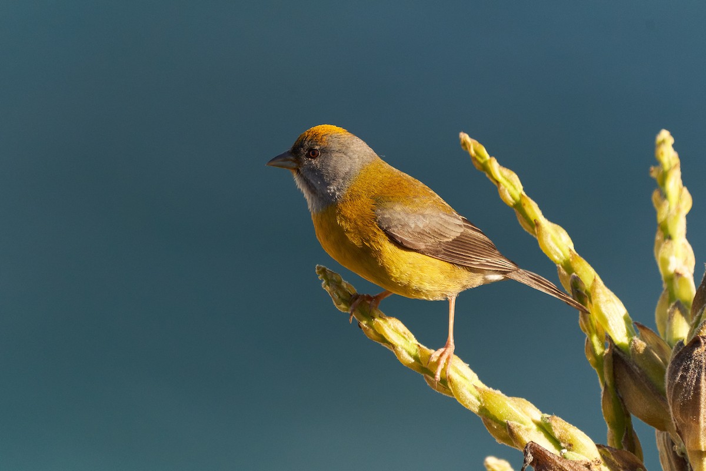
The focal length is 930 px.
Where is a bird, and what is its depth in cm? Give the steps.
Pixel: (396, 229)
Edge pixels: (289, 149), (585, 311)
Apparent span = √((585 - 289)² + (311 - 149)²) = 337 px
True span ≈ 14.9 cm
Distance = focal length × true span / apparent span = 930 × 14.9 / 337 = 41.1 cm
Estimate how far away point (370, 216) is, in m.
0.399
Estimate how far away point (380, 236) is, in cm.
39.0
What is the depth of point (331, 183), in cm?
42.3
